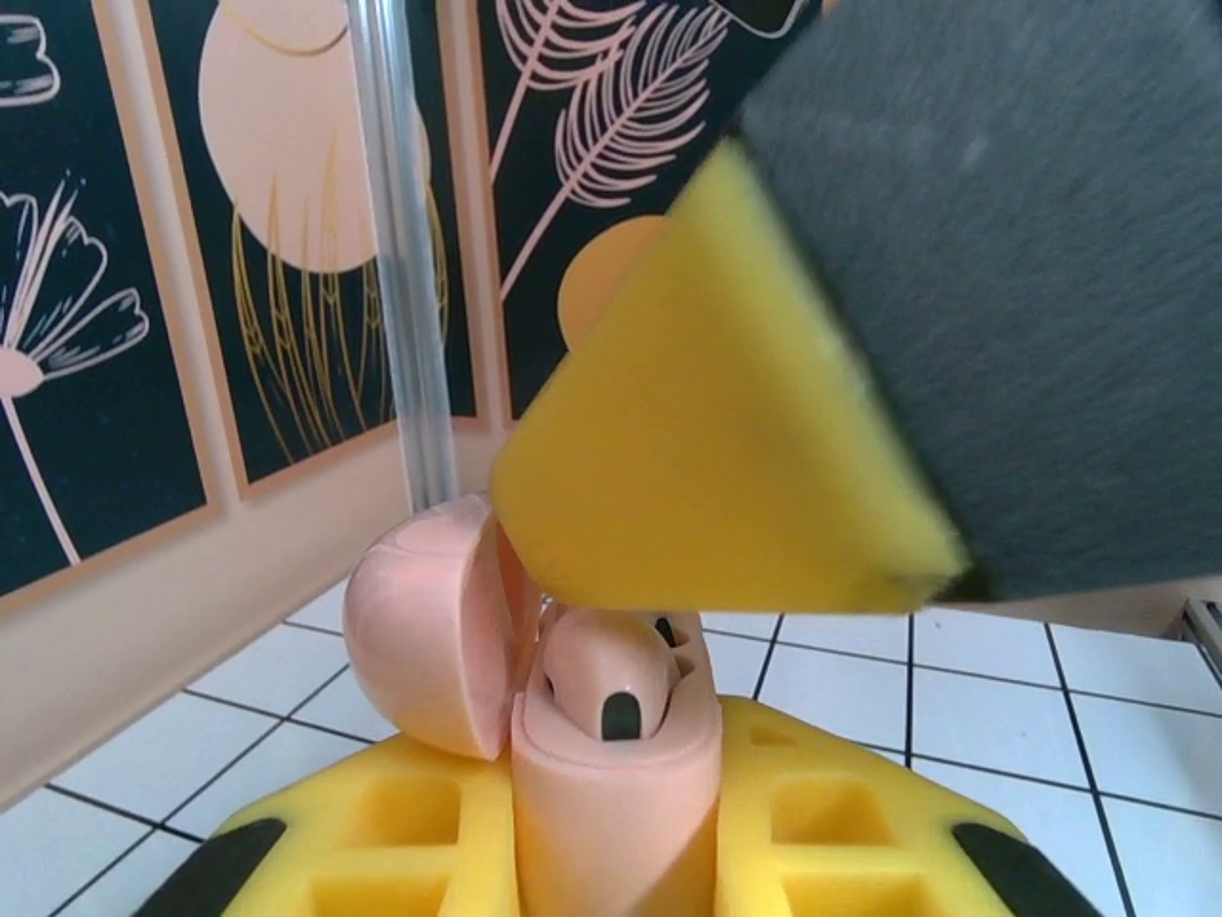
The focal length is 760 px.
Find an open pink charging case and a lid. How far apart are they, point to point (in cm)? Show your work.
Open pink charging case: at (608, 793), depth ~ 6.2 cm
Lid: at (443, 621), depth ~ 6.6 cm
Difference across the image ~ 2.0 cm
Depth difference = 6.6 - 6.2 = 0.4 cm
Distance = sqrt(difference across the image**2 + depth difference**2) = sqrt(2.0**2 + 0.4**2) = 2.0 cm
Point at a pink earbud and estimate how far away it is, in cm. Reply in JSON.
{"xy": [608, 684], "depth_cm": 6.7}
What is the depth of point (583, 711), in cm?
6.8
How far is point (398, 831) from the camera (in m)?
0.069
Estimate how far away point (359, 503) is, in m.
0.775
